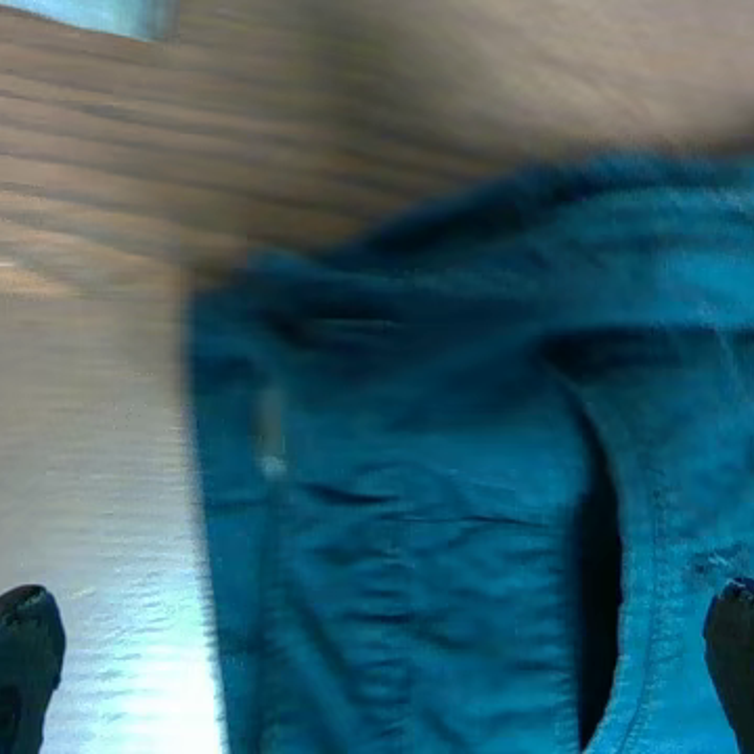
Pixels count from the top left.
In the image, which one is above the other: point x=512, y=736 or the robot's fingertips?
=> the robot's fingertips
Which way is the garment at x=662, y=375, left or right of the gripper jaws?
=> right
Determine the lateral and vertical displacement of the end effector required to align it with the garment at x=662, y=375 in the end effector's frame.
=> 10.7 cm to the right, then 4.1 cm down
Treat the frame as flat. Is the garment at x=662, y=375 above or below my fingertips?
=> above
